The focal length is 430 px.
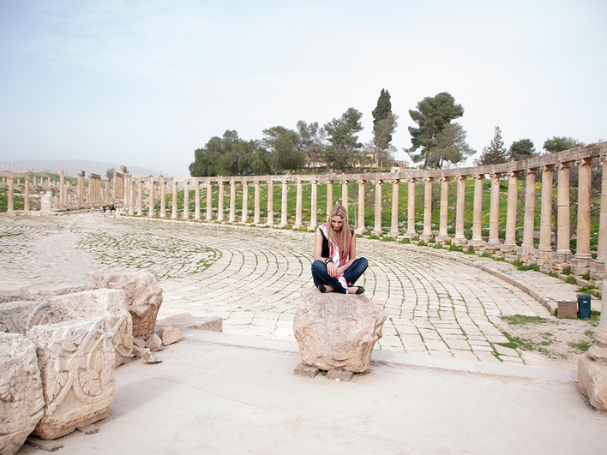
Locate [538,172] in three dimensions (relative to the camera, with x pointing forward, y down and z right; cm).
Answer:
(3857, -507, 2174)

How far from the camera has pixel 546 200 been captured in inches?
616

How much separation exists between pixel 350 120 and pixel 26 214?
40.5 meters

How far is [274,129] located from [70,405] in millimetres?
65548

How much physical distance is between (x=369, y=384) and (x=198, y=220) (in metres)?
33.9

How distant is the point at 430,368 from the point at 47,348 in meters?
3.59

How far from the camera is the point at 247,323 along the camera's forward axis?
788cm

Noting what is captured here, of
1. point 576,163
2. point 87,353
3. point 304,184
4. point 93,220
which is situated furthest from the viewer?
point 304,184

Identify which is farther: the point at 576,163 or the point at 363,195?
the point at 363,195

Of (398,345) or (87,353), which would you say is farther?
(398,345)

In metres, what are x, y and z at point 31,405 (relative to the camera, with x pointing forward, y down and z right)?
(2.88, 1.18, -1.79)

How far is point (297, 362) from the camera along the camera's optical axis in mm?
4767

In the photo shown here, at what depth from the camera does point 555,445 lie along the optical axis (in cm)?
309

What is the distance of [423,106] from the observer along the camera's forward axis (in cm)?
5712

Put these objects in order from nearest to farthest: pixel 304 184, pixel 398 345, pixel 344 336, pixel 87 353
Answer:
pixel 87 353
pixel 344 336
pixel 398 345
pixel 304 184

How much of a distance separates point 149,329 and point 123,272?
2.79ft

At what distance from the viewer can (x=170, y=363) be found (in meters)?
4.70

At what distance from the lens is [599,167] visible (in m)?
19.5

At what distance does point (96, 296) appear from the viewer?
4.34m

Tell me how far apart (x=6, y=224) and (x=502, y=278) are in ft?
96.2

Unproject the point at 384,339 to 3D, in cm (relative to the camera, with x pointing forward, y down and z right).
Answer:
(700, 186, 134)

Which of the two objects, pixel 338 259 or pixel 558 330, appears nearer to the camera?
pixel 338 259

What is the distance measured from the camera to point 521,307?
387 inches
